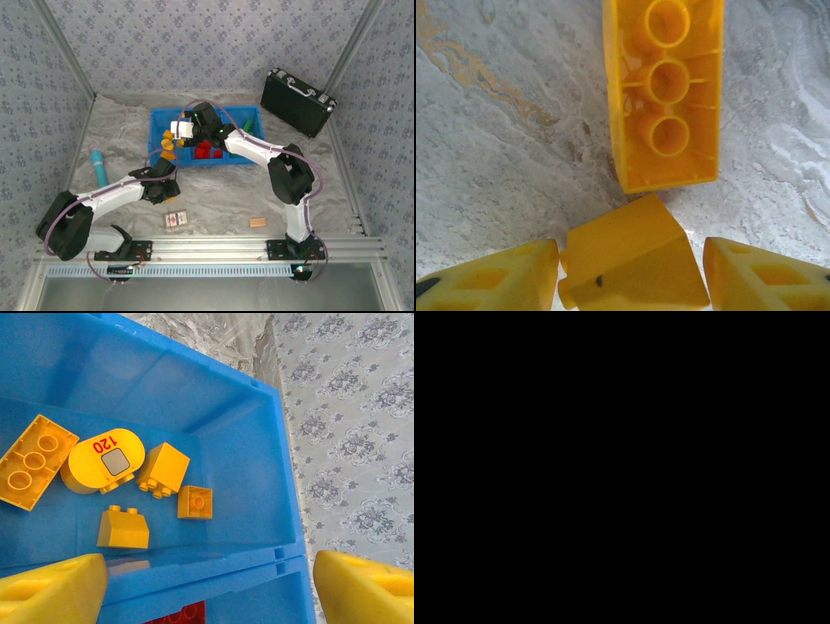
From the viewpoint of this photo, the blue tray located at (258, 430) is 243 mm away.
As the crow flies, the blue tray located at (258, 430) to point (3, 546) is 221 mm.
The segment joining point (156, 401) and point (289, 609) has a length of 207 mm.
